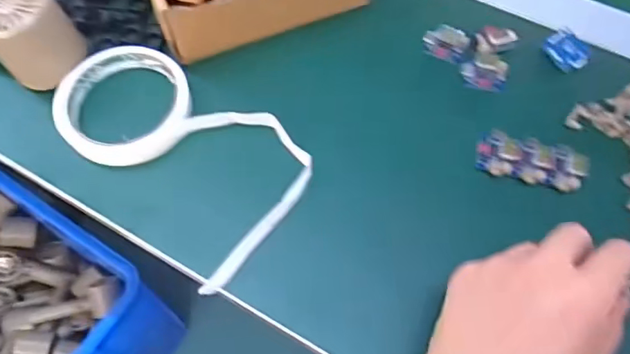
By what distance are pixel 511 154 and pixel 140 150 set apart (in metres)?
0.255

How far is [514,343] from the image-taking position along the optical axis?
23.7cm

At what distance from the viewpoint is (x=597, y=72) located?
0.371 meters

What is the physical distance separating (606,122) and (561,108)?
3.0 centimetres

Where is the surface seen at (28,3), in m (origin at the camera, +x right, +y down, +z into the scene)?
(-0.195, -0.117, 0.338)

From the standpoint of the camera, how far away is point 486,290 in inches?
10.06

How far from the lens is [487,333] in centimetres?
24.5

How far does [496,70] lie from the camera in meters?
0.373

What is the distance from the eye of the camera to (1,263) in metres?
0.896

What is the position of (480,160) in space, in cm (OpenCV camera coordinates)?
(11.1, -1.1, 35.0)

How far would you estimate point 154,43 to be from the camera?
39.4 cm

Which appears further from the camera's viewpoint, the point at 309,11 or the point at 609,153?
the point at 309,11

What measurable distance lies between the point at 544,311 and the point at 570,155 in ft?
0.469

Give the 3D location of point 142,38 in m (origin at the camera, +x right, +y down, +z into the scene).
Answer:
(-0.135, -0.108, 0.394)

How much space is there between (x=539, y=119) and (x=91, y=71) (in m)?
0.328

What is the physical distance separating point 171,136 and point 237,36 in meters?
0.098

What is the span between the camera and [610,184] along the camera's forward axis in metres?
0.338

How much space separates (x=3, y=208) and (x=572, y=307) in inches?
39.06

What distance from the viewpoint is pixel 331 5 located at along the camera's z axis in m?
0.406
